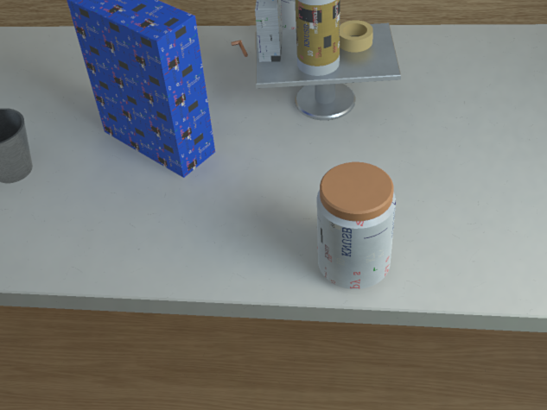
**What's the straight distance from the cup at (6,154) over to the spot at (267,341)?**
92.4 cm.

**What's the distance from my viewpoint to the cup at (6,154)?**
93.3 cm.

**how far is the box at (269,22) from the jar at (355,224) in real life**
33.0 cm.

**what is distance between the spot at (319,75) and the bottle at (317,9)**
9.8 cm.

